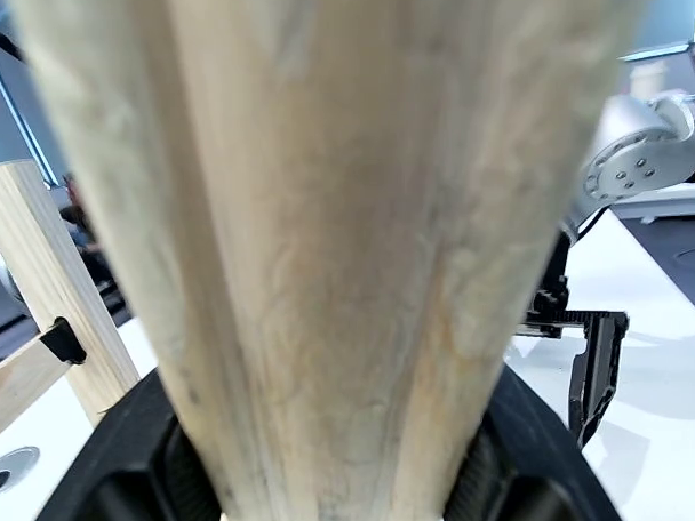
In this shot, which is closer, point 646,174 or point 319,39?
point 319,39

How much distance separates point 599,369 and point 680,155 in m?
0.161

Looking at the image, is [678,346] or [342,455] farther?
[678,346]

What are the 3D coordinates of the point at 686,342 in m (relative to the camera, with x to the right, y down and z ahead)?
(0.264, 0.064, 0.269)

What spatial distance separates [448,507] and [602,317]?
18.6 cm

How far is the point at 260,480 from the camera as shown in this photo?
0.062m

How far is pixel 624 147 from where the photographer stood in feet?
0.775

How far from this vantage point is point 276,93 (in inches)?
2.13

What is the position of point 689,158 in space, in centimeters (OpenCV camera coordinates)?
(23.1, -6.9, 24.0)

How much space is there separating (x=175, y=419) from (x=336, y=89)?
0.062 m

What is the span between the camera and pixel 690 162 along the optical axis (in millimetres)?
242

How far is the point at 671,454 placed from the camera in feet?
0.635

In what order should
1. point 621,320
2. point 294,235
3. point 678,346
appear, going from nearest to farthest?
point 294,235, point 621,320, point 678,346

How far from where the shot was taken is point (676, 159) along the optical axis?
240 mm

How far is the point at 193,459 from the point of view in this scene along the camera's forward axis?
0.197 ft

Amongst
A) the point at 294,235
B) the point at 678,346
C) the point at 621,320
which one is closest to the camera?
the point at 294,235

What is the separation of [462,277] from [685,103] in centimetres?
29.6

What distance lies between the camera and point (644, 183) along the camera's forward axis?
0.246 metres

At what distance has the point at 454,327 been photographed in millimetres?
57

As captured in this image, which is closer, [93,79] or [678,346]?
[93,79]

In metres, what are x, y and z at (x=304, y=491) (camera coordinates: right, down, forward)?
(-0.008, 0.043, 0.062)

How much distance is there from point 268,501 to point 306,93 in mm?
72
